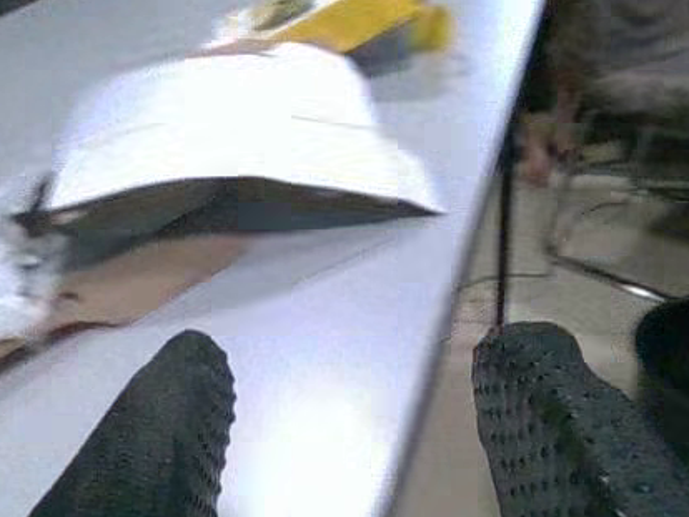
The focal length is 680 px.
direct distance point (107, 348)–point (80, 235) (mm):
95
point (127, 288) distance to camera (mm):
318
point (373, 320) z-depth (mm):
287
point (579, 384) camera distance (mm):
77
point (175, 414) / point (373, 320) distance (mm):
216
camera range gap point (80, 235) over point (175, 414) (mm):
285
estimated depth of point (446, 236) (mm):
336
